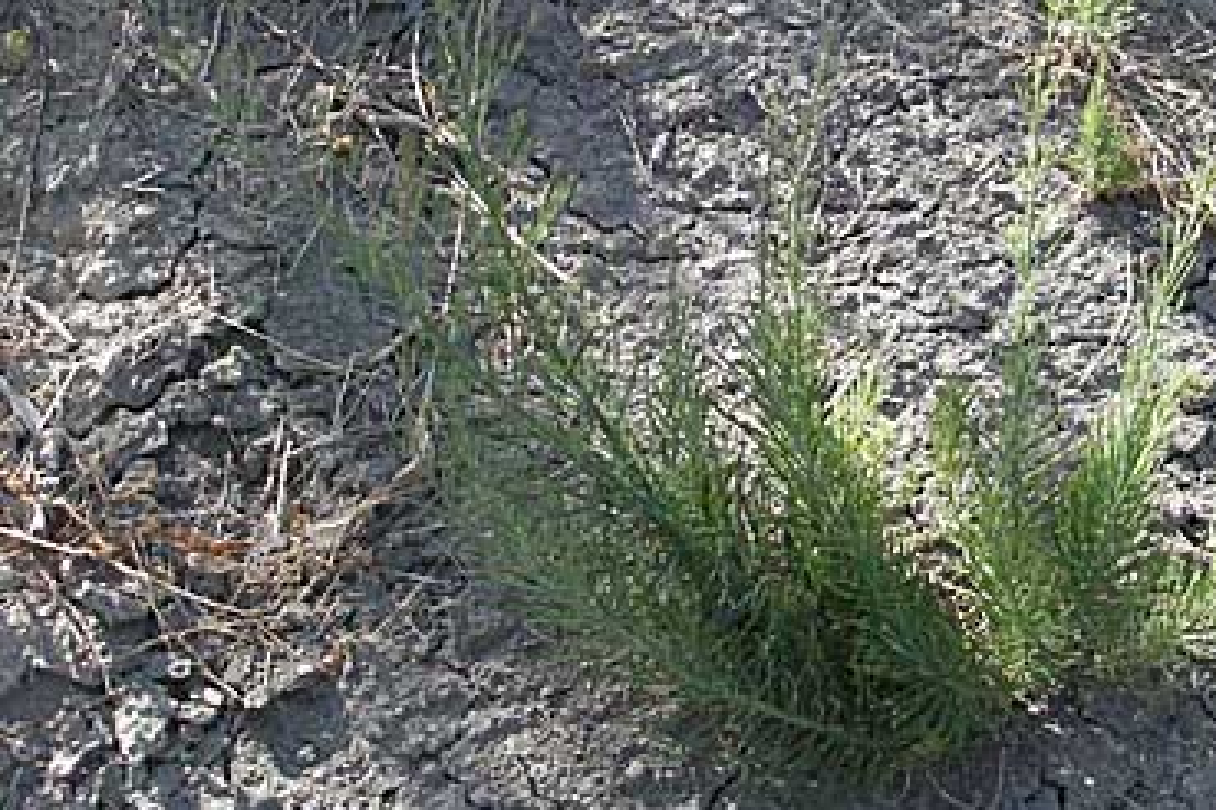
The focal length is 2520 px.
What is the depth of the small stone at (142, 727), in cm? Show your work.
Edges: (141, 689), (141, 763)
Actual size ≈ 7.0 cm
Size in pixels = 763 − 689 = 74 px
Distance from the camera = focal length × actual size / size in pixels = 2520 × 7.0 / 74 = 238.4 cm
